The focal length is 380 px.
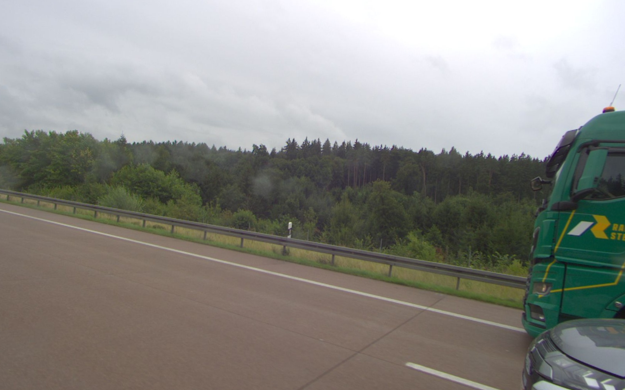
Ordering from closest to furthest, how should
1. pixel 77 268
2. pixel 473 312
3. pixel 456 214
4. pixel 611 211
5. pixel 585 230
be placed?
pixel 611 211 < pixel 585 230 < pixel 77 268 < pixel 473 312 < pixel 456 214

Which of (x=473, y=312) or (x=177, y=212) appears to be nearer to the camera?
(x=473, y=312)

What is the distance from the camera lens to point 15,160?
76.4 metres

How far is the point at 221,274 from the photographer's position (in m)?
8.71

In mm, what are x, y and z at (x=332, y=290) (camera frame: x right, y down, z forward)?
(459, 2107, 8715)

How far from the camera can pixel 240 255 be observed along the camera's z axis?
12.8m

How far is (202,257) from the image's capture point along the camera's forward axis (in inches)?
434

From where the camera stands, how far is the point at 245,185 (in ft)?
212

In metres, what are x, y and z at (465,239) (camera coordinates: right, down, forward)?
(27.47, 7.75, 70.43)

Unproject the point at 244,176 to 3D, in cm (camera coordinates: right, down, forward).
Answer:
(-1160, -299, 6479)

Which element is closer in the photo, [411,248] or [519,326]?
[519,326]

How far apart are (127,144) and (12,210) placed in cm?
5824

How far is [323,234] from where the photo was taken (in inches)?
1105

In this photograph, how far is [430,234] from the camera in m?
66.8

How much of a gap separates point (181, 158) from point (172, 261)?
220 ft

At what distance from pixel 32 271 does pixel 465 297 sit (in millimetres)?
10009

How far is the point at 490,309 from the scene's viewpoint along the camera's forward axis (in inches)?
359

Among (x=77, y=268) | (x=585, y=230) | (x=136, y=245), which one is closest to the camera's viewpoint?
(x=585, y=230)

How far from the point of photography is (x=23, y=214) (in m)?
16.8

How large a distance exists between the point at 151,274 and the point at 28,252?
3.05 metres

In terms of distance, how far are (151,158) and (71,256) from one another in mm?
69537

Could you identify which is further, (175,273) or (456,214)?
(456,214)

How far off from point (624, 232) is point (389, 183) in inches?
2728
